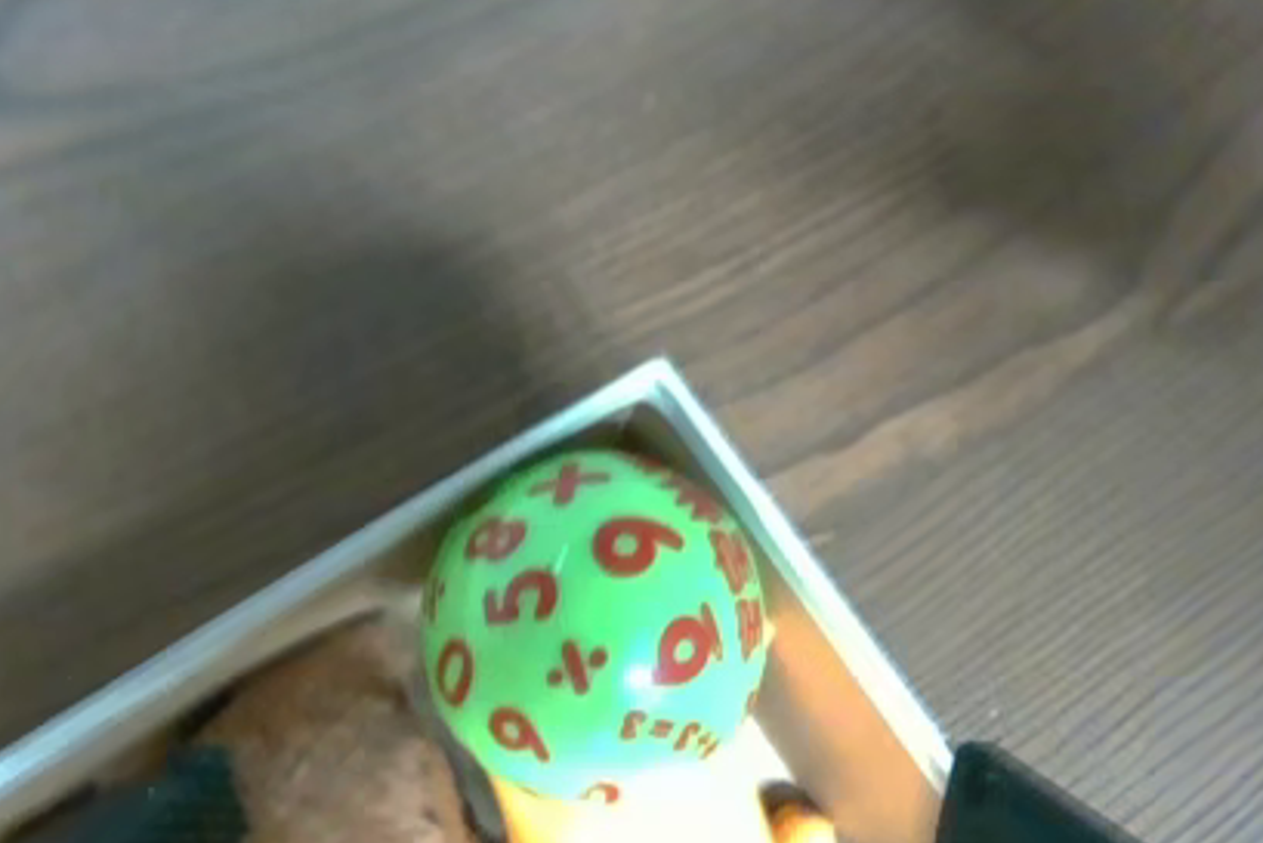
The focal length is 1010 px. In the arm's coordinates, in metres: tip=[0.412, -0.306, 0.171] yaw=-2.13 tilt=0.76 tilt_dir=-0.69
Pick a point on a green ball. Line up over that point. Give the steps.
Green ball: at (600, 631)
Going straight down, the gripper lands at: (504, 775)
Error right in the picture ≈ 0.014 m
Error up in the picture ≈ 0.023 m
Picture right, in the arm's axes = (cos(yaw), sin(yaw)) = (cos(-2.13), sin(-2.13)) = (-0.531, -0.848)
Picture up, in the arm's axes = (-sin(yaw), cos(yaw)) = (0.848, -0.531)
Move = error right × picture right + error up × picture up = 0.014 × (-0.531, -0.848) + 0.023 × (0.848, -0.531) = (0.012, -0.024) m
Goal = tip + move = (0.412, -0.306) + (0.012, -0.024) = (0.424, -0.330) m
Distance to move = √(0.012² + (-0.024)²) = 0.027 m
Lined up already (within 0.02 m)? 0.027 ≥ 0.02, so no
